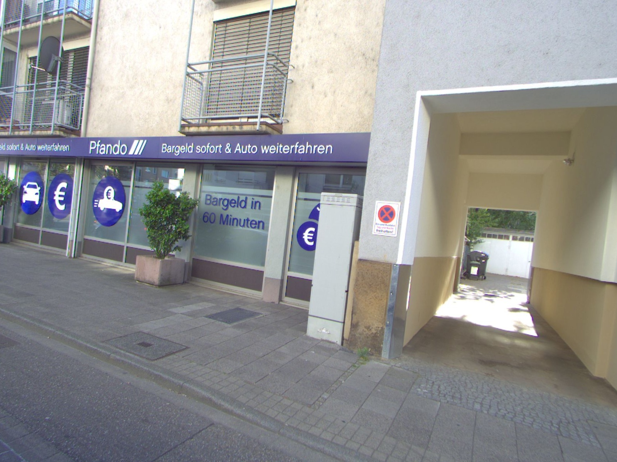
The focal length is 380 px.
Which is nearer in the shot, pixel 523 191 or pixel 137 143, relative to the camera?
pixel 137 143

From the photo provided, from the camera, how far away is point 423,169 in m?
4.79

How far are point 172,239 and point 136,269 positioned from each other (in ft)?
2.99

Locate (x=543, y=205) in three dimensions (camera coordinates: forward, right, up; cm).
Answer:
(1225, 724, 74)

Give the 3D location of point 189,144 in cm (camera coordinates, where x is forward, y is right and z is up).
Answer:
(729, -230, 160)

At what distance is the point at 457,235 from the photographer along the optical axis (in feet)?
37.6

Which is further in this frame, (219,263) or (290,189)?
(219,263)

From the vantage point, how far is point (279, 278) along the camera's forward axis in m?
6.84

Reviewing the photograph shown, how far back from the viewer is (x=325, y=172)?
6.68m

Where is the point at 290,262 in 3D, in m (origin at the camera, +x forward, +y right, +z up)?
(6.93, -0.33, -0.56)

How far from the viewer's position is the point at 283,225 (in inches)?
271

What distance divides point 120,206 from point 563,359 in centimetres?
913

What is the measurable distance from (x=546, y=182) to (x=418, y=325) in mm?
8536

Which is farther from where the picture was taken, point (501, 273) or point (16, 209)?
point (501, 273)

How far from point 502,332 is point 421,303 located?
6.96ft

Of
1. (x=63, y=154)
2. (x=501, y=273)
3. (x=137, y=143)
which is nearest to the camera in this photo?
(x=137, y=143)

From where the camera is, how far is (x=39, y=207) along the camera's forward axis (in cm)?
1030

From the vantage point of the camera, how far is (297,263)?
6.93m

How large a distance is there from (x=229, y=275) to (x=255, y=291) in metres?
0.66

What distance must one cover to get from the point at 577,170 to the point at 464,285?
410 inches

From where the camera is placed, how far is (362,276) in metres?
4.74

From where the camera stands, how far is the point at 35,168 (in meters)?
11.1

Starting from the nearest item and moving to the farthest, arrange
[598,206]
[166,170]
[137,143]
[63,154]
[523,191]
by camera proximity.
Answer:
[598,206], [137,143], [63,154], [166,170], [523,191]
